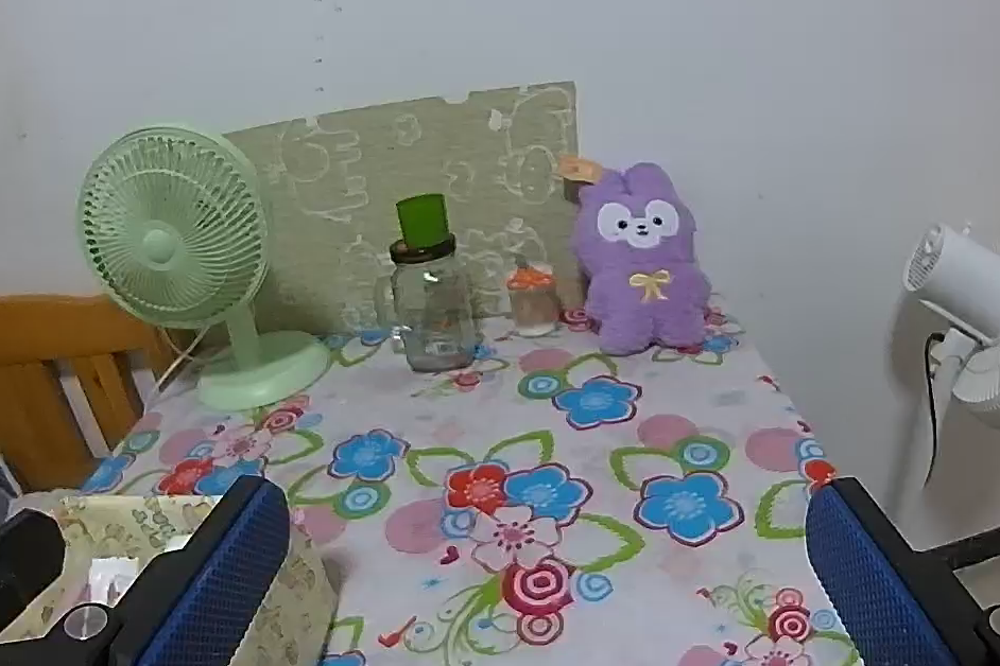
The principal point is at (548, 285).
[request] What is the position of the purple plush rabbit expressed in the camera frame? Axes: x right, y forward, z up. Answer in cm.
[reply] (10.7, 68.2, 1.2)
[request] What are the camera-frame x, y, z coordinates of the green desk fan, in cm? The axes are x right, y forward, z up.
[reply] (-35.4, 54.0, 9.2)
